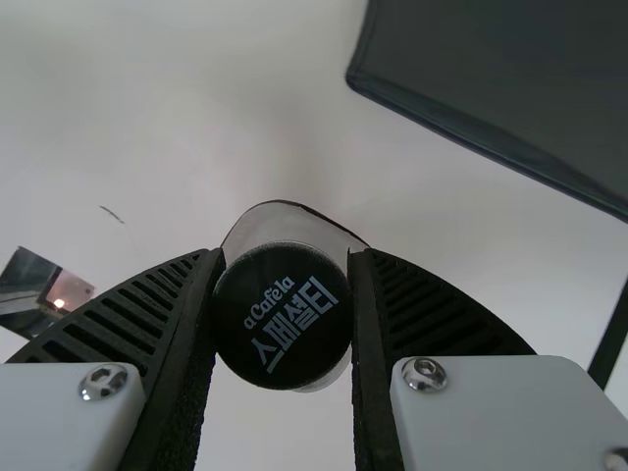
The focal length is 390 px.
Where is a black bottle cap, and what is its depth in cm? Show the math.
Location: (282, 309)
Endpoints: (282, 242), (282, 389)
Size in the image = 389 - 242 = 147 px
Actual size: about 3.8 cm
Depth = focal length * actual size / size in the image = 390 * 3.8 / 147 = 10.1 cm
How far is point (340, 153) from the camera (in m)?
0.317
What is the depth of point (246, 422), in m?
0.295
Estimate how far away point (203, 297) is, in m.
0.094
